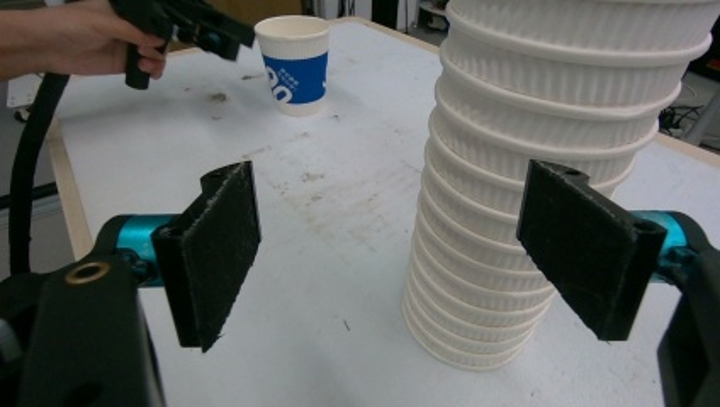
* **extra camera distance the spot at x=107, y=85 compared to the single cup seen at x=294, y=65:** 10.3 cm
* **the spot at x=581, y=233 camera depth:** 8.2 cm
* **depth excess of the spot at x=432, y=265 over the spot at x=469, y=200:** 3.6 cm
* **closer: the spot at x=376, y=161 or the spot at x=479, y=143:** The spot at x=479, y=143
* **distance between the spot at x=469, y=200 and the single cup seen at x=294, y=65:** 30.3 cm
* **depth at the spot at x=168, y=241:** 6.9 cm
